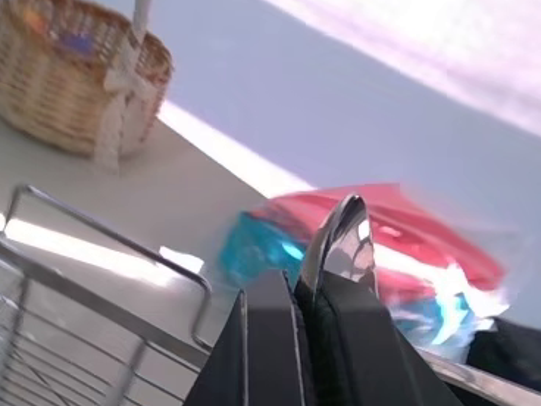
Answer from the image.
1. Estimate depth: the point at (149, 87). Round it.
62 cm
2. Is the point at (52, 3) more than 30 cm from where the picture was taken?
yes
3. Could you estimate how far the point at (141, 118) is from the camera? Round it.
64 cm
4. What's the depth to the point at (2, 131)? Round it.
57 cm
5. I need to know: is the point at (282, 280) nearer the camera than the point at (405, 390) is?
no
